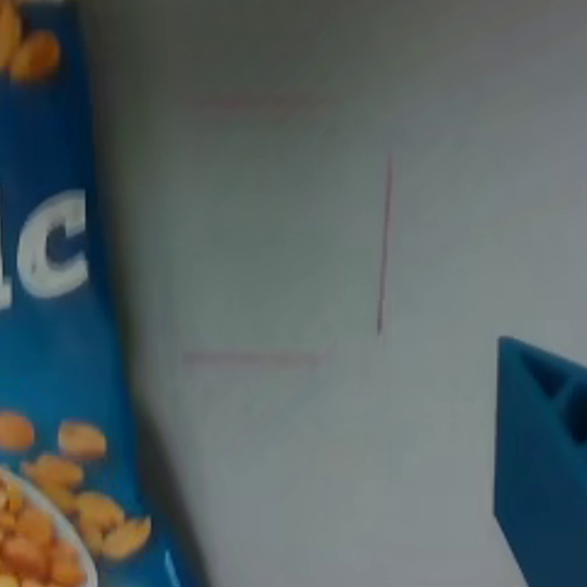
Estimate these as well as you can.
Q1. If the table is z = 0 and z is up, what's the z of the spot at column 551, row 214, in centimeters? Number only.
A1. 0.0

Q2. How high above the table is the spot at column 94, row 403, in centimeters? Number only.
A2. 4.3

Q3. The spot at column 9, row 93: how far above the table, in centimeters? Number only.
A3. 4.1

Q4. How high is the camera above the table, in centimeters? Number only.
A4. 34.3

